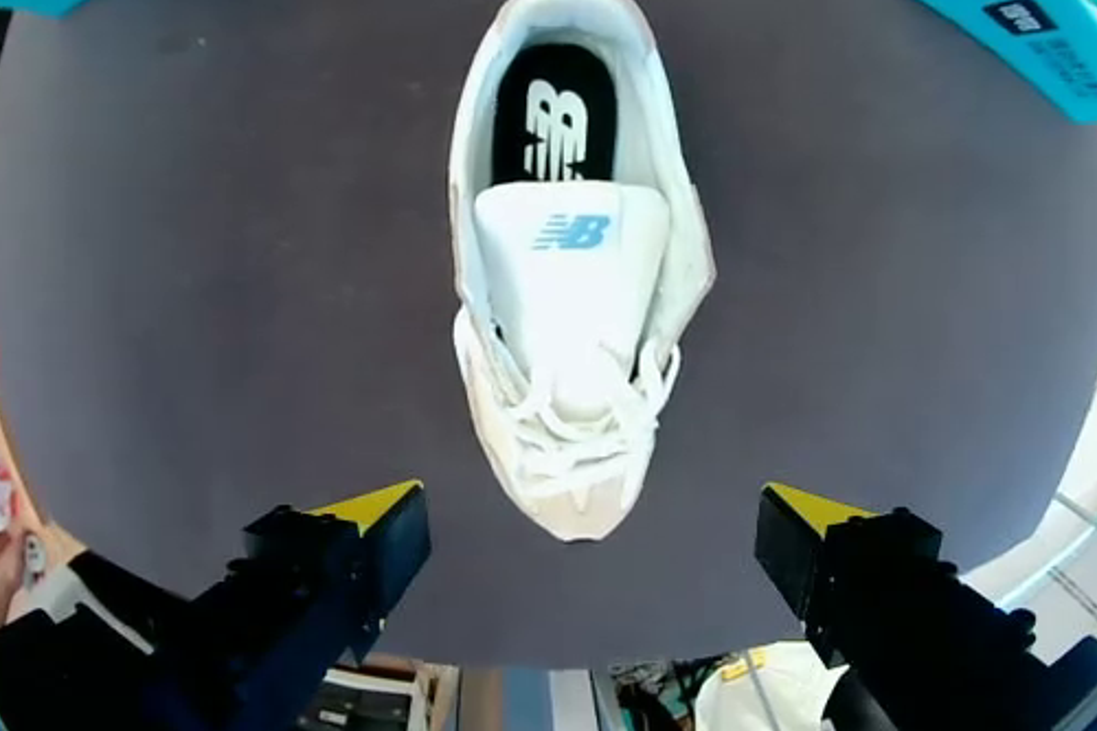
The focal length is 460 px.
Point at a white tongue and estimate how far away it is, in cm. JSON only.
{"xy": [569, 255], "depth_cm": 16.5}
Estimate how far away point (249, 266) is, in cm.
23.5
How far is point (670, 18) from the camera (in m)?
0.229
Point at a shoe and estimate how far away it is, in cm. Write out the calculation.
Location: (569, 312)
Endpoints: (454, 261), (711, 253)
Apparent span = sqrt((711 - 454)**2 + (261 - 253)**2) = 257 px
True span ~ 9.2 cm
Depth = focal length * true span / apparent span = 460 * 9.2 / 257 = 16.5 cm
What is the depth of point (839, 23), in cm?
23.7
